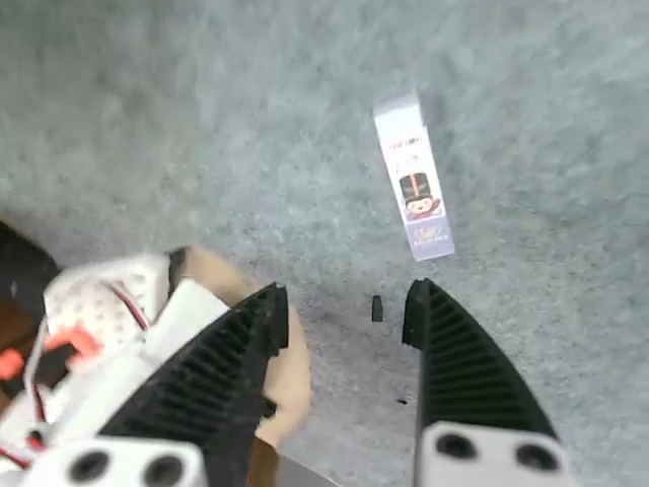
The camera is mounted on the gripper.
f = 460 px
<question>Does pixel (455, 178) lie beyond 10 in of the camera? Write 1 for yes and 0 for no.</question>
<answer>0</answer>
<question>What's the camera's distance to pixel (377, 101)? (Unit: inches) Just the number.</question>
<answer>6.3</answer>
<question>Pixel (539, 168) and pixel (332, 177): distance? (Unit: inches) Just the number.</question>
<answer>2.9</answer>
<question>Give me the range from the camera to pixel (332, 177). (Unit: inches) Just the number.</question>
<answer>6.9</answer>
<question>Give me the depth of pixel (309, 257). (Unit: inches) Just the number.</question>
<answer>7.7</answer>
